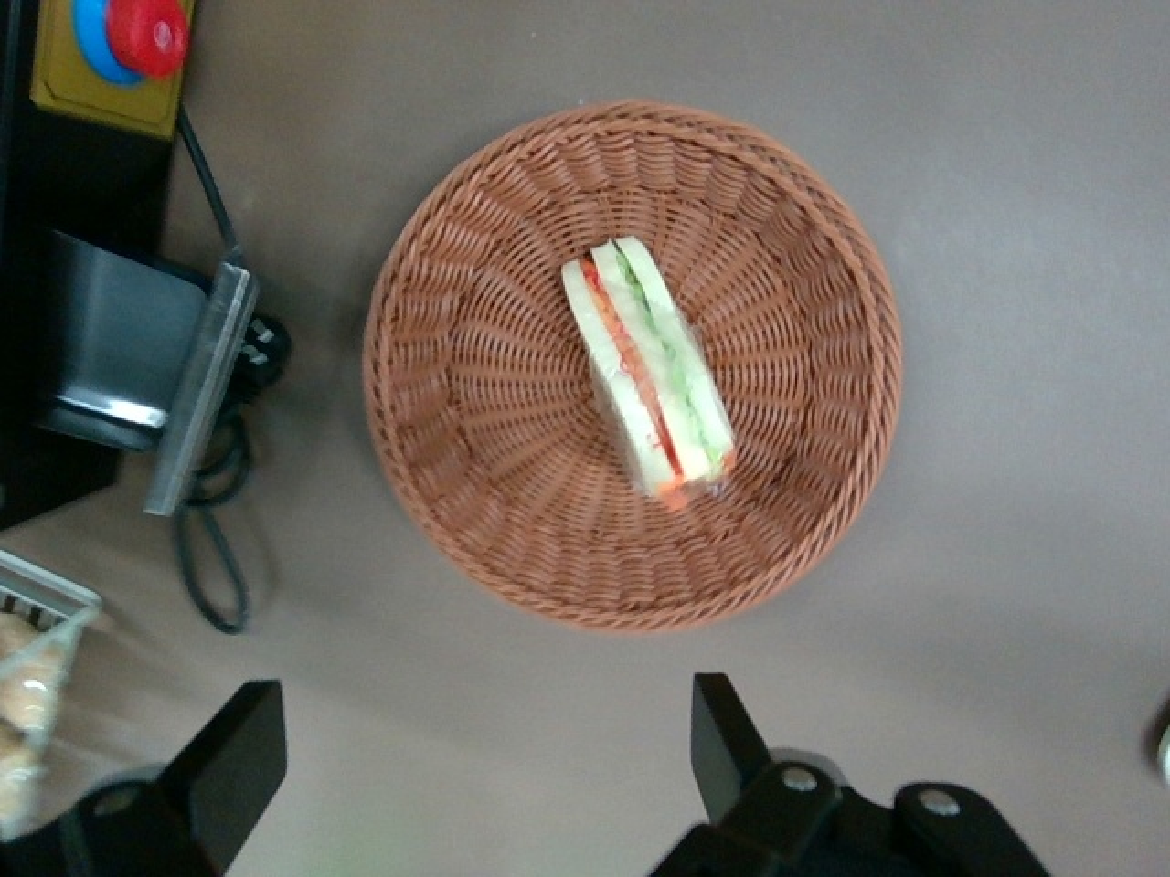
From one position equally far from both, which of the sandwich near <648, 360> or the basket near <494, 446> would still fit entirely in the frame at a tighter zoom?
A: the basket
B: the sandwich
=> B
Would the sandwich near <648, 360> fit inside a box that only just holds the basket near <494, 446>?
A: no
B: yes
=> B
